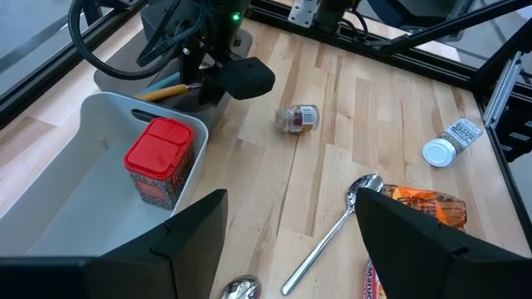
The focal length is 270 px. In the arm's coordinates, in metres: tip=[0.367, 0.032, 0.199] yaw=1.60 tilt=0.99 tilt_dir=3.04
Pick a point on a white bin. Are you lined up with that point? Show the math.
White bin: pixel (75, 149)
Spot straight below the gripper: (239, 288)
Gap right in the picture ≈ -0.189 m
Gap up in the picture ≈ 0.121 m
Picture right, in the arm's axes = (cos(yaw), sin(yaw)) = (cos(1.60), sin(1.60)) = (-0.029, 1.000)
Picture up, in the arm's axes = (-sin(yaw), cos(yaw)) = (-1.000, -0.029)
Move = gap right × picture right + gap up × picture up = -0.189 × (-0.029, 1.000) + 0.121 × (-1.000, -0.029) = (-0.116, -0.193) m
New position = tip + move = (0.367, 0.032) + (-0.116, -0.193) = (0.251, -0.161) m
Length of the move = √((-0.116)² + (-0.193)²) = 0.225 m
Lined up (within 0.02 m)? 0.225 ≥ 0.02, so no
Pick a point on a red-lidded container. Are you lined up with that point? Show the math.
Red-lidded container: pixel (158, 158)
Spot straight below the gripper: (239, 288)
Gap right in the picture ≈ -0.091 m
Gap up in the picture ≈ 0.095 m
Picture right, in the arm's axes = (cos(yaw), sin(yaw)) = (cos(1.60), sin(1.60)) = (-0.029, 1.000)
Picture up, in the arm's axes = (-sin(yaw), cos(yaw)) = (-1.000, -0.029)
Move = gap right × picture right + gap up × picture up = -0.091 × (-0.029, 1.000) + 0.095 × (-1.000, -0.029) = (-0.092, -0.094) m
New position = tip + move = (0.367, 0.032) + (-0.092, -0.094) = (0.275, -0.062) m
Length of the move = √((-0.092)² + (-0.094)²) = 0.132 m
Lined up (within 0.02 m)? 0.132 ≥ 0.02, so no
